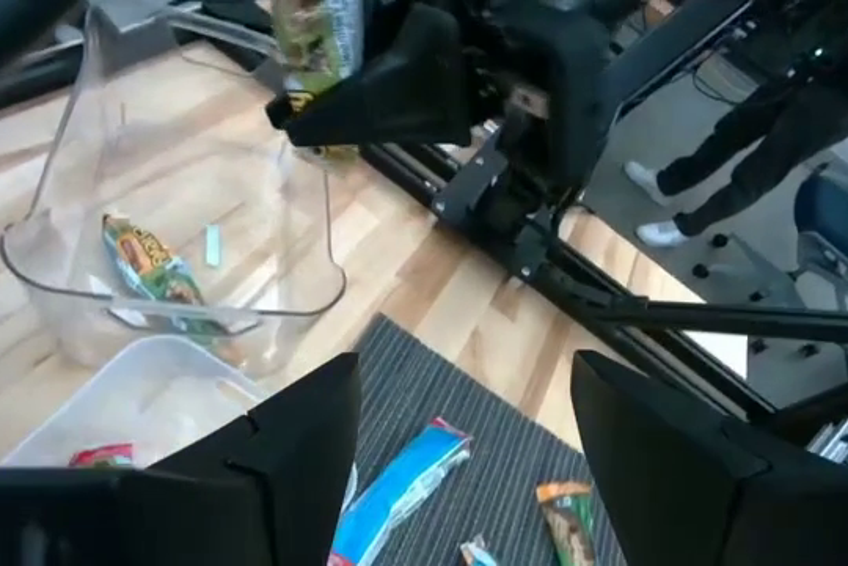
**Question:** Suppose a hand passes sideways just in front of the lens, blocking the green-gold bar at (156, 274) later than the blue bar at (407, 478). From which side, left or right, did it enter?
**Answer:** right

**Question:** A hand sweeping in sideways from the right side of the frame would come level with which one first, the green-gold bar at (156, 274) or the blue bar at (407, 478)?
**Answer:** the blue bar

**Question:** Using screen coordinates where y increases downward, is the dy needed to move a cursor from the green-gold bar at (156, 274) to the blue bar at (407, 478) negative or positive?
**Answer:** positive

